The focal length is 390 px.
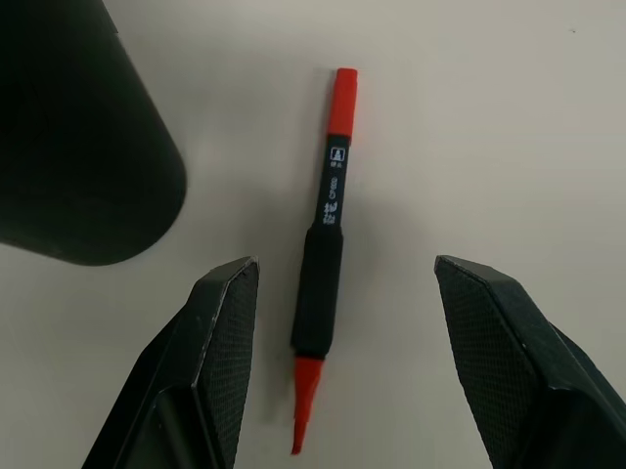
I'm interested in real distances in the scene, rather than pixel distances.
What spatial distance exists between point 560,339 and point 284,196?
0.106 meters

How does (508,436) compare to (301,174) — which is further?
(301,174)

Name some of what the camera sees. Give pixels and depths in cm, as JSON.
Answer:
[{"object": "red marker", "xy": [328, 245], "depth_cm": 13.6}]

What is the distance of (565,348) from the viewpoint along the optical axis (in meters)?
0.063

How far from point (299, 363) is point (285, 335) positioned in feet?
0.038

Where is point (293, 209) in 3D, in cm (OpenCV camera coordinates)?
(-0.8, -1.0, 14.8)

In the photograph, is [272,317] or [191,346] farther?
[272,317]

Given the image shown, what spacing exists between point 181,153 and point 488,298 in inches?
5.05

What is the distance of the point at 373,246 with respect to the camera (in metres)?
0.143

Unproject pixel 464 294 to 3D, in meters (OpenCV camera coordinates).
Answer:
(0.033, 0.013, 0.085)

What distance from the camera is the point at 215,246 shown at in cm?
14.4

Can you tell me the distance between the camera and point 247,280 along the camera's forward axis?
0.100 meters

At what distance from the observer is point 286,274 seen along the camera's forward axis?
13.9cm

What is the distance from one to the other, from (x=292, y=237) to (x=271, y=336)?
0.037m

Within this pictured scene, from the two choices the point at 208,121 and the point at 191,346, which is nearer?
the point at 191,346

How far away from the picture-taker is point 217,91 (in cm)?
16.5

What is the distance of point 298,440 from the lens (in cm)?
11.7

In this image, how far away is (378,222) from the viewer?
5.76 inches
